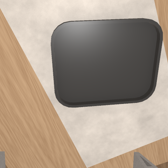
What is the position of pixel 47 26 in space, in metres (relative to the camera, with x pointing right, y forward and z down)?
(-0.072, 0.383, -0.115)

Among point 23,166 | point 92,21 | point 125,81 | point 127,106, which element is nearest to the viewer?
point 92,21

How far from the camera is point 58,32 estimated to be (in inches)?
15.27

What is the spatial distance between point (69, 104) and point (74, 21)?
18.2 cm

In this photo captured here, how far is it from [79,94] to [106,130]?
0.129 meters

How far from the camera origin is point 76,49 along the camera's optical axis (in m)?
0.407

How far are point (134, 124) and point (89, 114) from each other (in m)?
0.125

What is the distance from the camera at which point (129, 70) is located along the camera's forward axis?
442 millimetres

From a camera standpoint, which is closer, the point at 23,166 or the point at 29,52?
the point at 29,52

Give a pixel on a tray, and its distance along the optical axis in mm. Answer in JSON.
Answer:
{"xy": [105, 61], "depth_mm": 426}

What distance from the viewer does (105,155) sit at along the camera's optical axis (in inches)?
21.13

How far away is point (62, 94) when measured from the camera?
44.3 centimetres

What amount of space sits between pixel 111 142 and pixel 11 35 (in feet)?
1.189

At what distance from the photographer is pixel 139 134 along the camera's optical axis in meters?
0.523

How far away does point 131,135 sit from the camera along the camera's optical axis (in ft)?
1.709

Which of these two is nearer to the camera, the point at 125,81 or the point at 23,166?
the point at 125,81

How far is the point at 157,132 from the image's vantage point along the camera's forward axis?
0.529 metres

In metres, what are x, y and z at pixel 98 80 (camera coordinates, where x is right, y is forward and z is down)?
(0.033, 0.442, -0.008)
